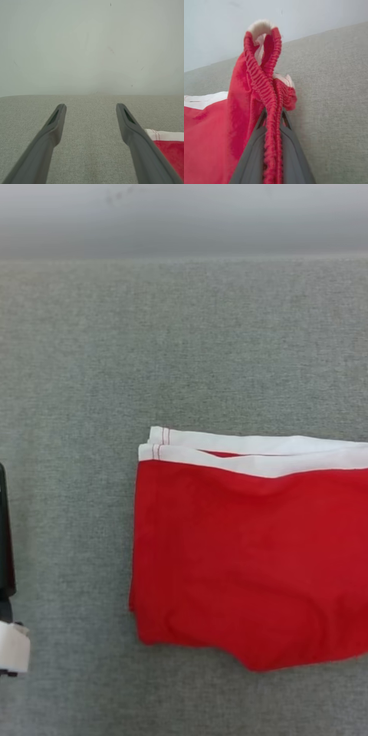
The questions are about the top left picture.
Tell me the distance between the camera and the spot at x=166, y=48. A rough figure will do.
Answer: 55 cm
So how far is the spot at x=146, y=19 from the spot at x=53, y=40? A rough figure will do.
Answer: 38 cm
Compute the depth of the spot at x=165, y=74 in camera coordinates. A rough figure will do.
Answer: 62 cm
